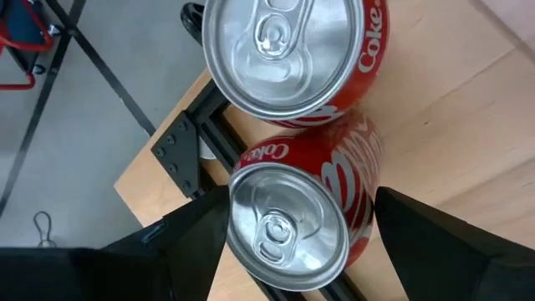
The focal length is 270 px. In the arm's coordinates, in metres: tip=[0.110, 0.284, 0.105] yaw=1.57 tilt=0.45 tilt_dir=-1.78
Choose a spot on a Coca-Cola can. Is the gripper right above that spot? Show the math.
Coca-Cola can: at (303, 183)
Spot straight below the gripper: (295, 200)
Error right in the image ≈ 0.006 m
Error up in the image ≈ 0.011 m
Image right, in the arm's axes = (cos(yaw), sin(yaw)) = (cos(1.57), sin(1.57)) = (0.001, 1.000)
Image up, in the arm's axes = (-sin(yaw), cos(yaw)) = (-1.000, 0.001)
Move = error right × image right + error up × image up = 0.006 × (0.001, 1.000) + 0.011 × (-1.000, 0.001) = (-0.011, 0.006) m
Goal = tip + move = (0.110, 0.284) + (-0.011, 0.006) = (0.099, 0.290) m
Length of the move = √((-0.011)² + 0.006²) = 0.013 m
Lined up (within 0.02 m)? 0.013 < 0.02, so yes
